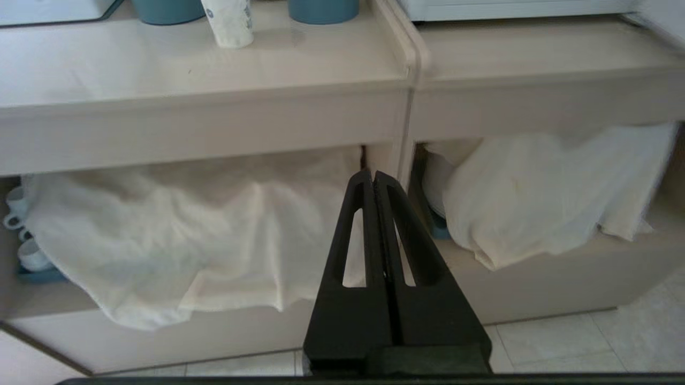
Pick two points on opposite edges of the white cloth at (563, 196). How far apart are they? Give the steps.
Actual size ≈ 47.3 cm
Opposite edges: (445, 208), (655, 187)
Size in the image = sqrt((655 - 445)^2 + (208 - 187)^2) = 211 px
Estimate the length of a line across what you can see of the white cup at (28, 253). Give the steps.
Actual size ≈ 6.9 cm
Opposite edges: (22, 244), (41, 271)
Size in the image = sqrt((41 - 22)^2 + (271 - 244)^2) = 33 px
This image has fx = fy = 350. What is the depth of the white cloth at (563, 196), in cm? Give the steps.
Depth = focal length * actual size / size in the image = 350 * 47.3 / 211 = 78.5 cm
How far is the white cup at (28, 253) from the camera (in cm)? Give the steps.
Depth = focal length * actual size / size in the image = 350 * 6.9 / 33 = 73.2 cm
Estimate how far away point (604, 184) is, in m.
0.751
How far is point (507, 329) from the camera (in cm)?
110.3
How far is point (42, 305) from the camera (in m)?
0.746
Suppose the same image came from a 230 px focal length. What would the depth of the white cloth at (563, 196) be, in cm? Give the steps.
Depth = focal length * actual size / size in the image = 230 * 47.3 / 211 = 51.6 cm
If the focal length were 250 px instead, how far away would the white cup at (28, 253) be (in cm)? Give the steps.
Depth = focal length * actual size / size in the image = 250 * 6.9 / 33 = 52.3 cm
